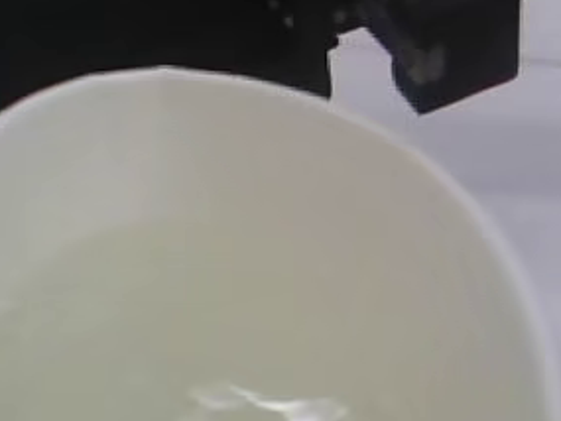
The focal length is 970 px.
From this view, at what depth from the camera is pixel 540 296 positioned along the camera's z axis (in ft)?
0.94

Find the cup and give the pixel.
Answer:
(207, 323)

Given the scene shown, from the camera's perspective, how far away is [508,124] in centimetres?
35.9

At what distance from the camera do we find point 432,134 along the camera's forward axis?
1.143 ft

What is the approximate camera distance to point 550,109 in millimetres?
370
